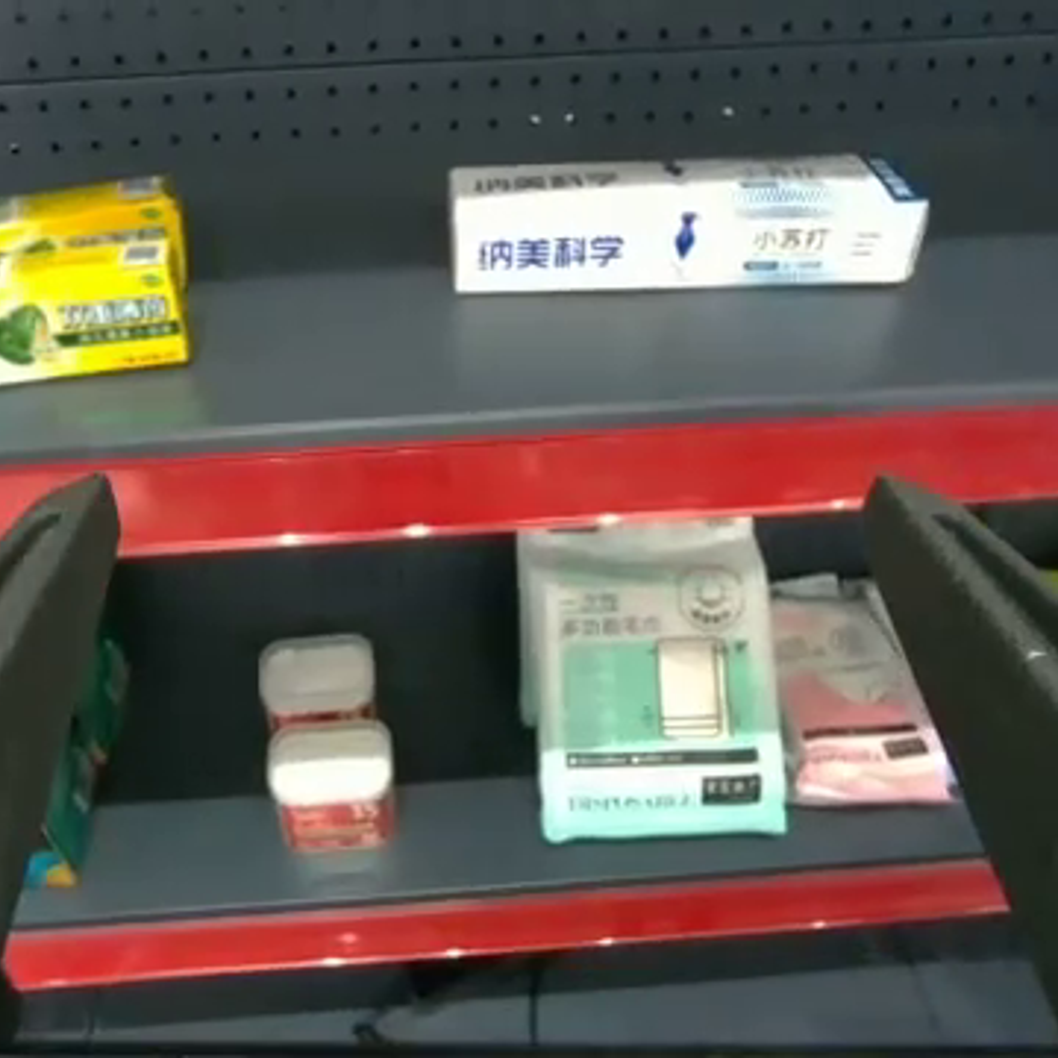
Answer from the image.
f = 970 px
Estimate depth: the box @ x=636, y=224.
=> About 44.2 centimeters.
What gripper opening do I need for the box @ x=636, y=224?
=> About 5.7 centimeters.
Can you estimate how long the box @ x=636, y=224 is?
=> About 21.3 centimeters.
